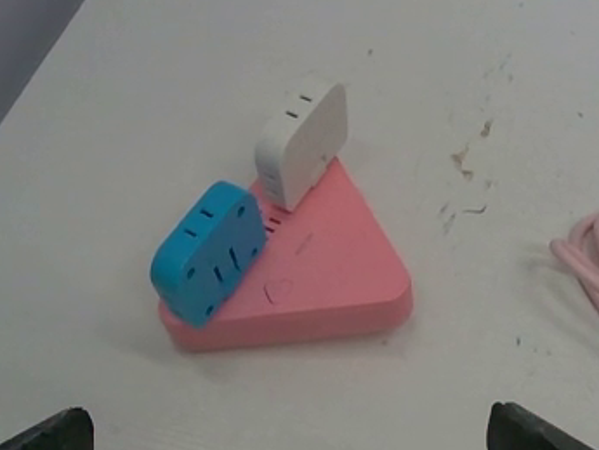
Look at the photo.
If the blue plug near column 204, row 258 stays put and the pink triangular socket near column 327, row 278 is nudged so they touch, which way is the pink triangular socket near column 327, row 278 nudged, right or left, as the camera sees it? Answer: left
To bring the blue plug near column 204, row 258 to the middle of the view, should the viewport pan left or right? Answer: left
